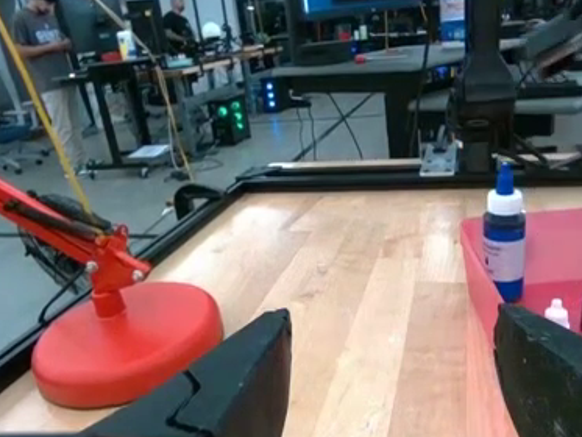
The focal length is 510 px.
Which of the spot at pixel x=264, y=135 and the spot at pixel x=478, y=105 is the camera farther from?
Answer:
the spot at pixel x=264, y=135
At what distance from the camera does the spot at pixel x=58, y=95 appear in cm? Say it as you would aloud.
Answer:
three hundred forty-six centimetres
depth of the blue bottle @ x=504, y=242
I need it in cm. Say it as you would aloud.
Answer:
forty centimetres
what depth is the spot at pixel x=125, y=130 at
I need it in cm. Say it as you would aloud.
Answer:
three hundred eighty-four centimetres
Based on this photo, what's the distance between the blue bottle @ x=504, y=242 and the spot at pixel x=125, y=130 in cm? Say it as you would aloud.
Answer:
three hundred seventy-six centimetres
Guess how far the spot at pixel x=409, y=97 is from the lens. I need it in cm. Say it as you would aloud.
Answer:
one hundred fifteen centimetres
